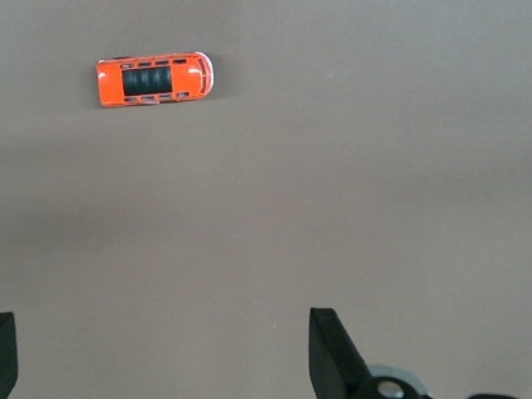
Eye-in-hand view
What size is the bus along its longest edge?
The longest measurement of the bus is around 0.119 meters.
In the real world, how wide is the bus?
Measured across, the bus comes to 0.050 meters.
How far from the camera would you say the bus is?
Measured from the camera, the bus is 0.510 meters away.
